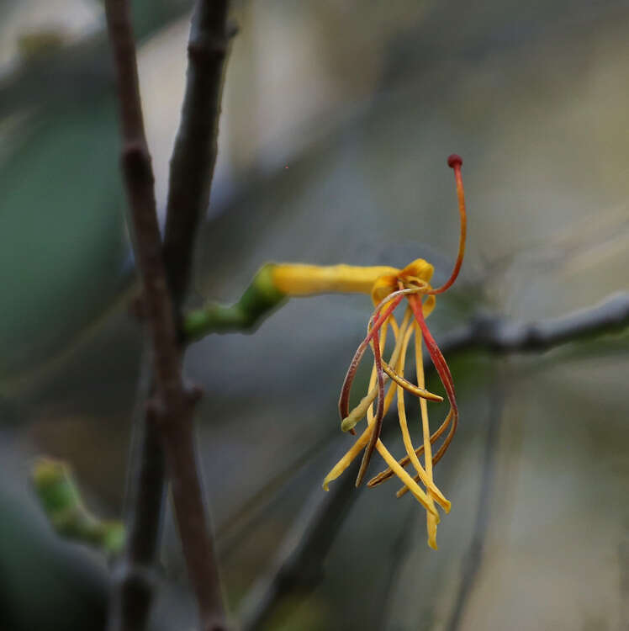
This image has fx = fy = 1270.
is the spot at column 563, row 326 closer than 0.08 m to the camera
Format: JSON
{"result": false}
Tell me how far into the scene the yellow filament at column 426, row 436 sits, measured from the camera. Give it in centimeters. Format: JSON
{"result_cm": 12.9}
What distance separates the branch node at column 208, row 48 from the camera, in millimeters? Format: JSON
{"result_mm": 141}
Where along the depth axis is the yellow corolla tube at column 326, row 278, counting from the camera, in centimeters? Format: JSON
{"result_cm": 15.2}
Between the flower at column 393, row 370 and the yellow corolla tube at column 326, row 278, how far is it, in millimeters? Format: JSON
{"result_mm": 20}
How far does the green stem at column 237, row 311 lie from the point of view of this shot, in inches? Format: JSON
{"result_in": 6.2}
